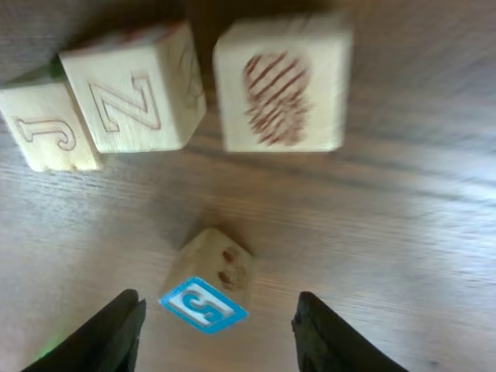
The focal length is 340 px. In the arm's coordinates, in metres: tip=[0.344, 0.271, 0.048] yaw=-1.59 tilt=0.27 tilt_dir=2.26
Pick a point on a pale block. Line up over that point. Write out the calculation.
Pale block: at (206, 290)
Spot straight below the gripper: (244, 194)
Error right in the image ≈ -0.010 m
Error up in the image ≈ -0.028 m
Image right, in the arm's axes = (cos(yaw), sin(yaw)) = (cos(-1.59), sin(-1.59)) = (-0.019, -1.000)
Image up, in the arm's axes = (-sin(yaw), cos(yaw)) = (1.000, -0.019)
Move = error right * image right + error up * image up = -0.010 * (-0.019, -1.000) + (-0.028) * (1.000, -0.019) = (-0.028, 0.011) m
New position = tip + move = (0.344, 0.271) + (-0.028, 0.011) = (0.316, 0.282) m
Length of the move = sqrt((-0.028)^2 + 0.011^2) = 0.030 m
Lined up before the move (within 0.02 m)? 0.030 >= 0.02, so no
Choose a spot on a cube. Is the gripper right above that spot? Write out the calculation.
Cube: at (134, 72)
Spot straight below the gripper: (244, 194)
Error right in the image ≈ -0.026 m
Error up in the image ≈ 0.058 m
Image right, in the arm's axes = (cos(yaw), sin(yaw)) = (cos(-1.59), sin(-1.59)) = (-0.019, -1.000)
Image up, in the arm's axes = (-sin(yaw), cos(yaw)) = (1.000, -0.019)
Move = error right * image right + error up * image up = -0.026 * (-0.019, -1.000) + 0.058 * (1.000, -0.019) = (0.058, 0.025) m
New position = tip + move = (0.344, 0.271) + (0.058, 0.025) = (0.402, 0.296) m
Length of the move = sqrt(0.058^2 + 0.025^2) = 0.063 m
Lined up (within 0.02 m)? 0.063 >= 0.02, so no
